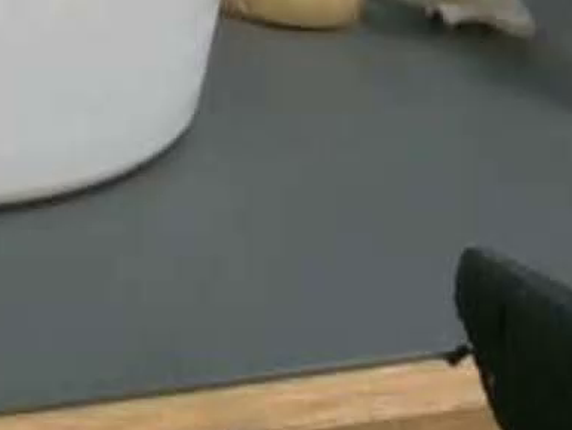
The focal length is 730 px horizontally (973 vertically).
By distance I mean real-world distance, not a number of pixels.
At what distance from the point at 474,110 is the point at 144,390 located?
22.3cm

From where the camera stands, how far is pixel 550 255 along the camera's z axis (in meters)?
0.252

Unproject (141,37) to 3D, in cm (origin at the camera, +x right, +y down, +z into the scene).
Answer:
(-4.5, -4.1, 22.0)

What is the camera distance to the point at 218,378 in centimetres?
17.6

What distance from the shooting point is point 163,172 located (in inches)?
9.91

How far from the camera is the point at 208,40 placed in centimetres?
26.6

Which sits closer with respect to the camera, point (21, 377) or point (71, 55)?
point (21, 377)

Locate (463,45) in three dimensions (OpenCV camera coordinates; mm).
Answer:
(92, -68, 426)

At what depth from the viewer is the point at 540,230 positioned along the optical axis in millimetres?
266

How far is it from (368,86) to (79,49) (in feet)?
0.581

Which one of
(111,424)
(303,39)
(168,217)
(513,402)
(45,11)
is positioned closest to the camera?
(513,402)

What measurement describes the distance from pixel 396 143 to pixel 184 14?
10.6cm

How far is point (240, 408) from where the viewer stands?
0.567 ft

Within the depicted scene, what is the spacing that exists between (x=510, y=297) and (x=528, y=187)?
18.0cm

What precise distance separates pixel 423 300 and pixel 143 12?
10.4 cm

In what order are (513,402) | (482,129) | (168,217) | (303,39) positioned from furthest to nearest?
(303,39) → (482,129) → (168,217) → (513,402)

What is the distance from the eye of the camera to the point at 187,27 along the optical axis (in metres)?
0.241

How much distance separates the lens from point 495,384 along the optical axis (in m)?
0.123

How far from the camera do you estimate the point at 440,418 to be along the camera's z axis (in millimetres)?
191

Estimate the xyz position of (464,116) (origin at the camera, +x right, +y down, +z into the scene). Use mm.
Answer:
(74, -32, 339)

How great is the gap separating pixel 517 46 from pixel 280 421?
12.31 inches

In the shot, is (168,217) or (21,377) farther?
(168,217)

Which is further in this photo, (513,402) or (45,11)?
(45,11)
